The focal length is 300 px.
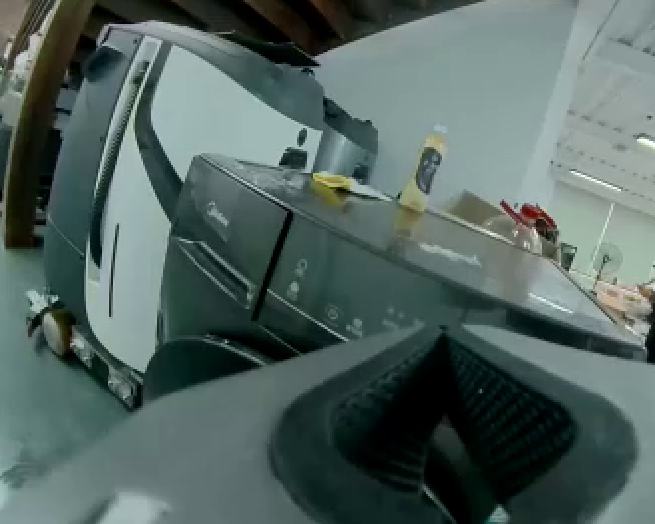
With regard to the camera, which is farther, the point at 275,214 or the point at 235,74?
the point at 235,74

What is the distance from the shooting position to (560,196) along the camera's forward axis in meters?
3.083

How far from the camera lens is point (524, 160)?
1138 mm

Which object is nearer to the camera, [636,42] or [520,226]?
[520,226]

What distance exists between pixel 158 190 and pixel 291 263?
46.9 centimetres

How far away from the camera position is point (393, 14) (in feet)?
4.244

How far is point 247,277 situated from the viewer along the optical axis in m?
0.357

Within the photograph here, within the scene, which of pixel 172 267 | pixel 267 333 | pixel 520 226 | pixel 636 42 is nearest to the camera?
pixel 267 333

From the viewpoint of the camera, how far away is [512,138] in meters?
1.140

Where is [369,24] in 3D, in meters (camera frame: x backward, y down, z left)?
(-1.377, -1.330, -0.148)

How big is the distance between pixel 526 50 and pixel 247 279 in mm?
1578

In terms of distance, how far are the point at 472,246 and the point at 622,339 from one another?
0.282 m

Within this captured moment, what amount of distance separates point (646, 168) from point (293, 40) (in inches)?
155.16

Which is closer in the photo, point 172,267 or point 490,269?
point 490,269

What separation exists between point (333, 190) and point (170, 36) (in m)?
0.530

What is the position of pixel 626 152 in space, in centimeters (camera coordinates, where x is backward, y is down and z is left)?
(-210.1, -106.0, -328.5)

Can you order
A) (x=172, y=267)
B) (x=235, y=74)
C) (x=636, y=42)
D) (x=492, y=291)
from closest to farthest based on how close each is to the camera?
(x=492, y=291) → (x=172, y=267) → (x=235, y=74) → (x=636, y=42)

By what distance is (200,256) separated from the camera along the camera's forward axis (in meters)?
0.407

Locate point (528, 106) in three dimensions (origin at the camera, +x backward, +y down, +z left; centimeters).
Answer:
(-106.3, -71.4, -92.3)

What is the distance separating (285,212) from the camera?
31.9 cm

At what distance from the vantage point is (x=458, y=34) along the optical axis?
1.138 meters

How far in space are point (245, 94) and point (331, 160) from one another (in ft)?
2.177

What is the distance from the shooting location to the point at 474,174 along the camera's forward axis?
126.8 cm
